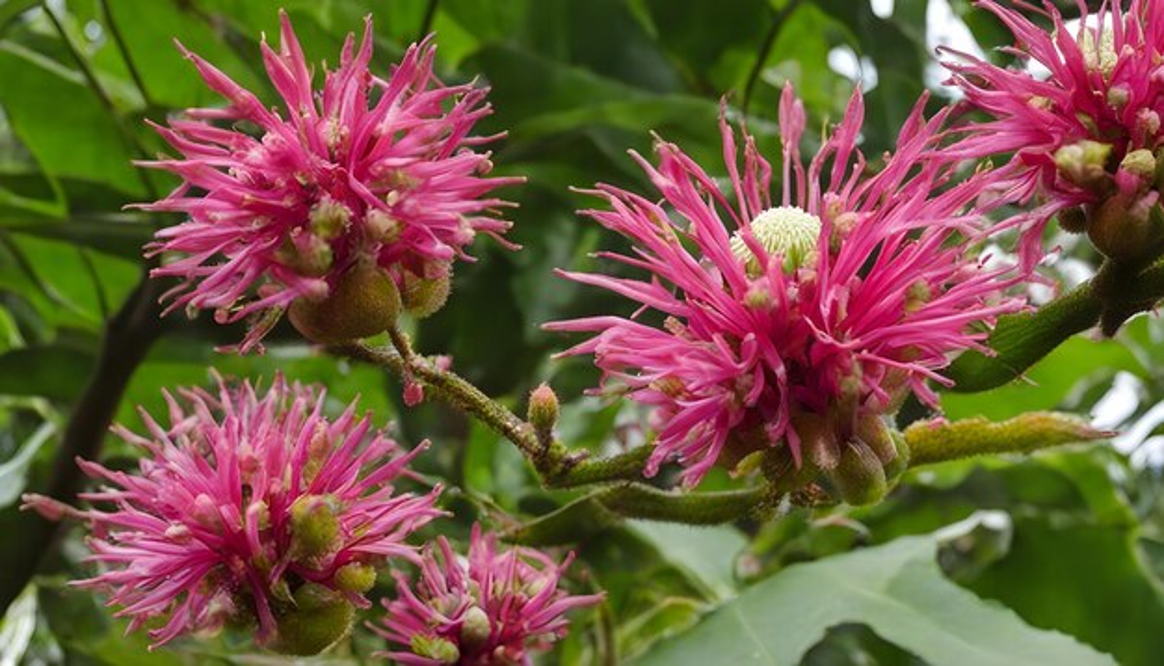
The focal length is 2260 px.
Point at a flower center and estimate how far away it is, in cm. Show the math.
Pixel: (780, 239)
Edges: (733, 253), (819, 222)
Span in pixels = √((819 - 733)² + (253 - 222)²) = 91 px
Real span ≈ 1.2 cm
Depth = focal length × real span / span in pixels = 2260 × 1.2 / 91 = 29.8 cm
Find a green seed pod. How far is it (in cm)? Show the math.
Pixel: (350, 307)
Edges: (296, 328), (395, 289)
Span in pixels = √((395 - 296)² + (328 - 289)²) = 106 px
Real span ≈ 1.4 cm
Depth = focal length × real span / span in pixels = 2260 × 1.4 / 106 = 29.8 cm
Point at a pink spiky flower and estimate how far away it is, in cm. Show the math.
Pixel: (791, 293)
Edges: (564, 352), (980, 222)
Span in pixels = √((980 - 564)² + (352 - 222)²) = 436 px
Real span ≈ 5.7 cm
Depth = focal length × real span / span in pixels = 2260 × 5.7 / 436 = 29.5 cm
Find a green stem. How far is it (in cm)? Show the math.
Pixel: (501, 419)
Edges: (341, 345), (631, 479)
Span in pixels = √((631 - 341)² + (479 - 345)²) = 319 px
Real span ≈ 4.3 cm
Depth = focal length × real span / span in pixels = 2260 × 4.3 / 319 = 30.5 cm
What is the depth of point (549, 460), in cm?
30.6
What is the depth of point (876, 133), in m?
0.44
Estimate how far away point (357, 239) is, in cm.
29.7
